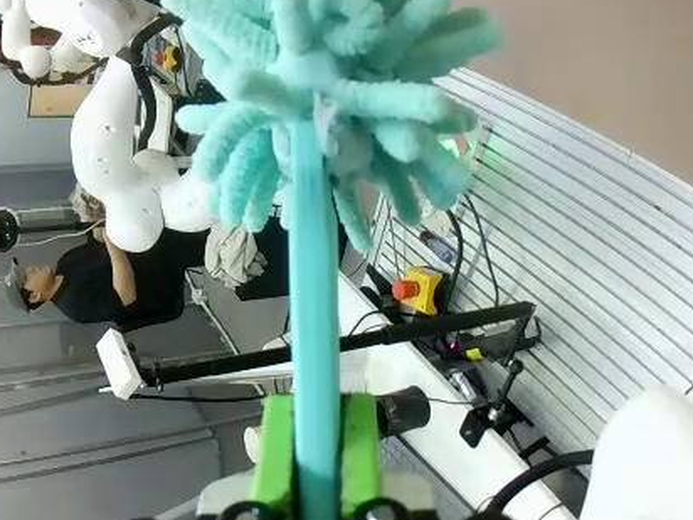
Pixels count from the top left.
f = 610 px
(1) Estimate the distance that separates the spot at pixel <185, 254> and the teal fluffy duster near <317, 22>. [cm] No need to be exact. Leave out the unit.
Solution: 285
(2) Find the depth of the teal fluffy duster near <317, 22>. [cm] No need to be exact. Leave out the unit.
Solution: 11
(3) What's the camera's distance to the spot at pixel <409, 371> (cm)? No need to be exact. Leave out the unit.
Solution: 112
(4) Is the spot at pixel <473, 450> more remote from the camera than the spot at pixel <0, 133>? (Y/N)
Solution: N
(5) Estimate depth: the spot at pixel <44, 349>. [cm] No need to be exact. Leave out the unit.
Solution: 369
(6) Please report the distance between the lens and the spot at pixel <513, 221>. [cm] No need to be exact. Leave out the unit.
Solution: 102
